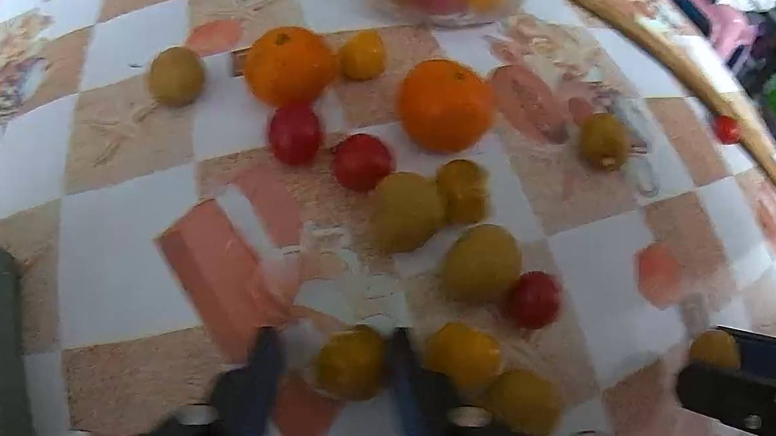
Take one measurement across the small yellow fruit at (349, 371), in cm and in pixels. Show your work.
True size ≈ 2.1 cm
Endpoints: (349, 328), (349, 400)
Size in pixels = 400 - 328 = 72 px
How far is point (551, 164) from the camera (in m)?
0.161
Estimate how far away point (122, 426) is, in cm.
11.2
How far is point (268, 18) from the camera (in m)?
0.195
